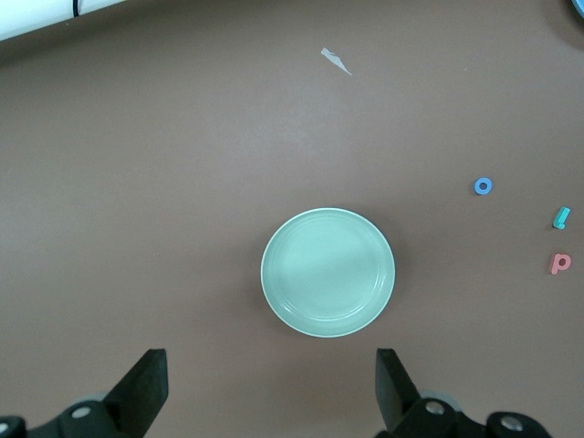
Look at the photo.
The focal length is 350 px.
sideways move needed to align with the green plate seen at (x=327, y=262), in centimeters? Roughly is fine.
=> right by 6
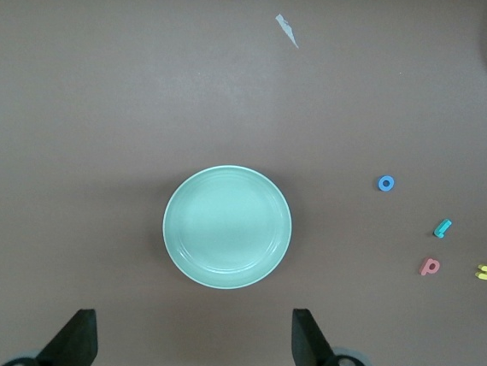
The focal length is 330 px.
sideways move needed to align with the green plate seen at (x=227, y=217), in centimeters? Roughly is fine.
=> right by 3
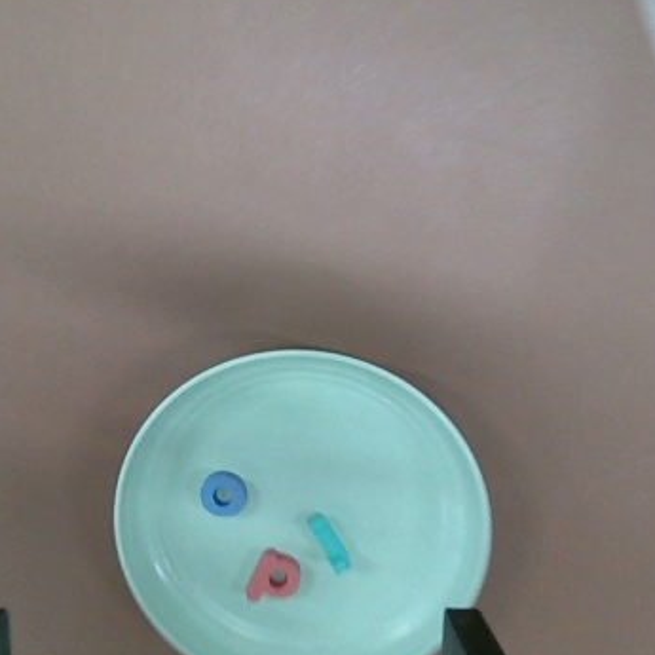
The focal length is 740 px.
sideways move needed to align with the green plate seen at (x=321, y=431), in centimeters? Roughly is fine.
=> right by 4
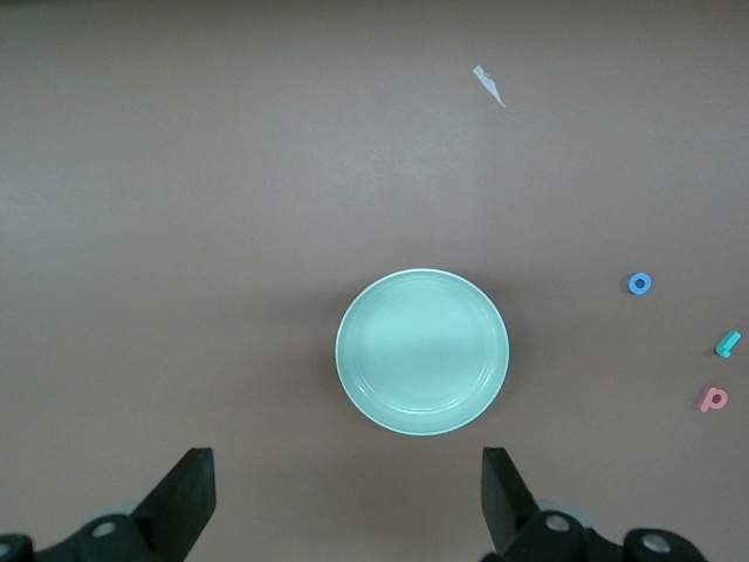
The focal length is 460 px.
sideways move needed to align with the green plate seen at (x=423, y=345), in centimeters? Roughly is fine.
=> right by 6
